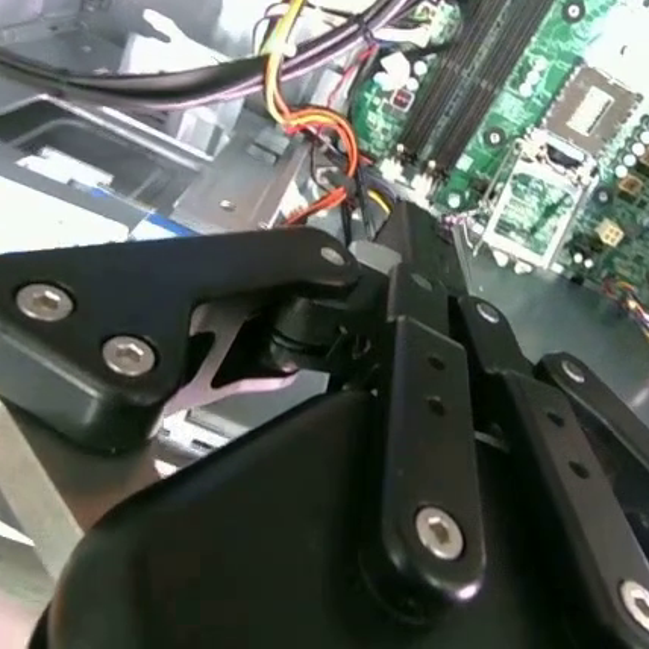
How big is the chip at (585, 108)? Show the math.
Actual span ≈ 3.9 cm
Opposite edges: (561, 93), (619, 130)
Span in pixels = √((619 − 561)² + (130 − 93)²) = 69 px
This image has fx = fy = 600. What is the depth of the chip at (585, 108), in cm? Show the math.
Distance from the camera = focal length × actual span / span in pixels = 600 × 3.9 / 69 = 33.9 cm
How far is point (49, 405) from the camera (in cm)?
7.0
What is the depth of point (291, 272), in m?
0.104
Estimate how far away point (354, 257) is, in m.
0.121
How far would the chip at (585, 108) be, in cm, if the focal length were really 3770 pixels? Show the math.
Distance from the camera = focal length × actual span / span in pixels = 3770 × 3.9 / 69 = 213.1 cm
